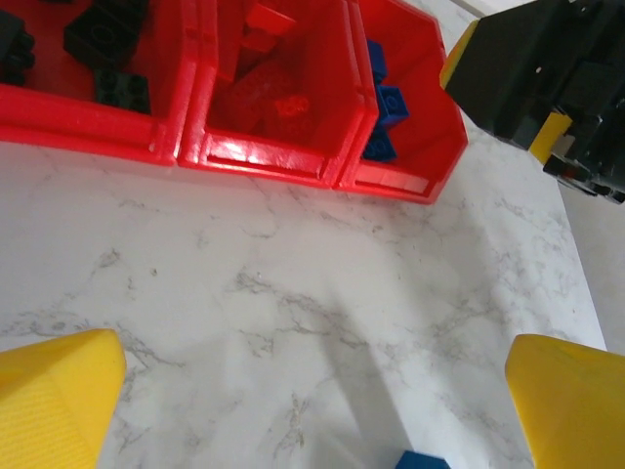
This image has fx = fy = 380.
hand lined up w/ the blue brick @ column 378, row 150 to within 4.5 cm? no
How far in front of the tool tip does the blue lego @ column 394, row 109 sit along the approach axis, ignoring sideways offset? I need it in cm. Approx. 29.9 cm.
Is the blue lego @ column 394, row 109 to the gripper's left or to its right? I'm going with right.
